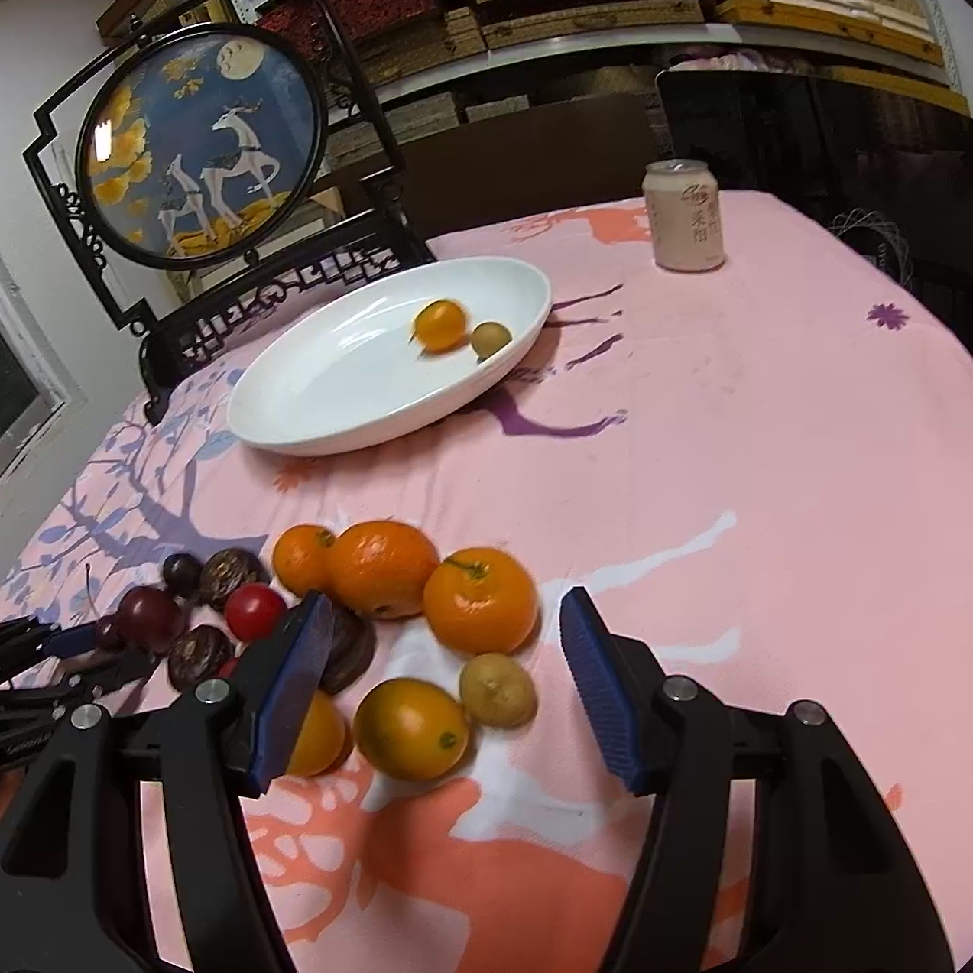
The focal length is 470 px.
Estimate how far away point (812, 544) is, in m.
0.143
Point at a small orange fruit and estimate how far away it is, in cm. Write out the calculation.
Pixel: (478, 601)
Edge pixels: (423, 601), (537, 601)
Apparent size = 537 − 423 = 114 px
Physical size ≈ 4.0 cm
Depth = focal length × physical size ÷ apparent size = 470 × 4.0 ÷ 114 = 16.5 cm
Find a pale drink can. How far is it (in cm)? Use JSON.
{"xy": [678, 188], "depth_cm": 28.1}
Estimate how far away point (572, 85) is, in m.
0.821
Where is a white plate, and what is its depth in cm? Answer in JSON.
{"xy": [347, 381], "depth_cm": 35.5}
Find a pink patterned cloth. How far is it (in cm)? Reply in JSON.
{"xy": [780, 478], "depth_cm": 16.9}
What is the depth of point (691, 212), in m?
0.289
